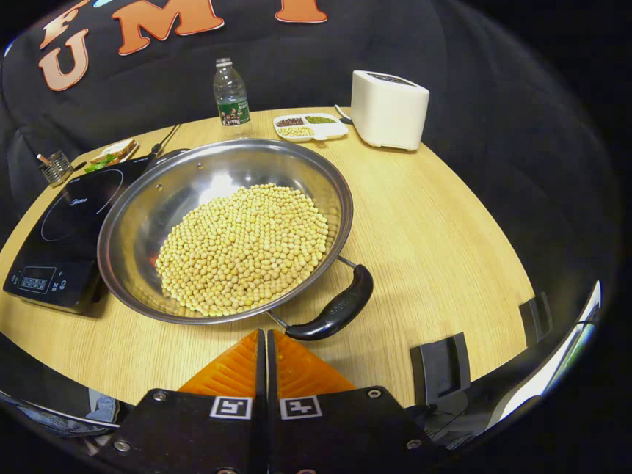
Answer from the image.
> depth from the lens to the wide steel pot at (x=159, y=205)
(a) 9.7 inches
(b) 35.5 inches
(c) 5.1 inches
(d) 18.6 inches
a
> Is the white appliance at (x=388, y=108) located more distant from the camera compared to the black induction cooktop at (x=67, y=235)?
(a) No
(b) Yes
b
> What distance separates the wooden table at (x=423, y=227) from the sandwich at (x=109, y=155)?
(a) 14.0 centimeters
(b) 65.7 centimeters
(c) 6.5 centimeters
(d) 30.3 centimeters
b
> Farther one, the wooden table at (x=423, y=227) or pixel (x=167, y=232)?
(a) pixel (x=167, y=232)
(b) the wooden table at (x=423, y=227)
b
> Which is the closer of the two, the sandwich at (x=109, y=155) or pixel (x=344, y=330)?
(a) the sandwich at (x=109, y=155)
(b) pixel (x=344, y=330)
b
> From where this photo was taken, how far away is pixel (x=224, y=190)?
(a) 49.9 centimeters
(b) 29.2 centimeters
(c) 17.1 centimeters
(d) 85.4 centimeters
b
